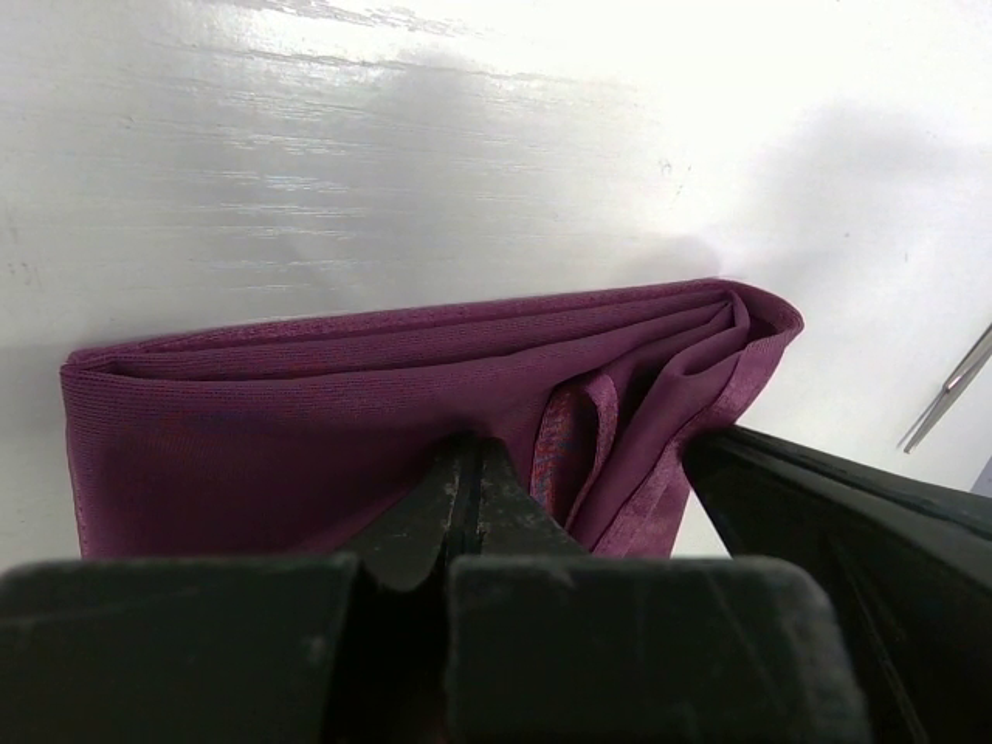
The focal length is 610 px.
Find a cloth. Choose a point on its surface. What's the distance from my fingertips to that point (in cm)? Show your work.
Where the fingertips would meet: pixel (476, 447), depth ≈ 14.9 cm
Cloth: pixel (267, 437), depth ≈ 11.2 cm
Ahead = object depth − fingertip depth = 11.2 − 14.9 = -3.7 cm
Right of the fingertips ≈ -3.7 cm
Down from the fingertips ≈ -0.6 cm
Total distance = √(ahead² + right² + down²) = √((-3.7)² + (-3.7)² + (-0.6)²) = 5.3 cm
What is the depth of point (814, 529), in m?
0.128
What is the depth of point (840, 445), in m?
0.323
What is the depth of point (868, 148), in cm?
20.1
